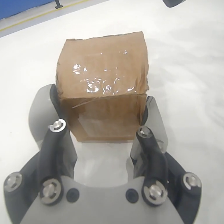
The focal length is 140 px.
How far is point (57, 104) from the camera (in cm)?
10.5
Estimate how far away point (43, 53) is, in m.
0.31
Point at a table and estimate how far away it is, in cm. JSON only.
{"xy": [214, 91], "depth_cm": 17.4}
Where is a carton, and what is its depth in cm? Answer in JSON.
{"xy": [102, 73], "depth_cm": 10.6}
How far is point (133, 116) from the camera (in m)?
0.11
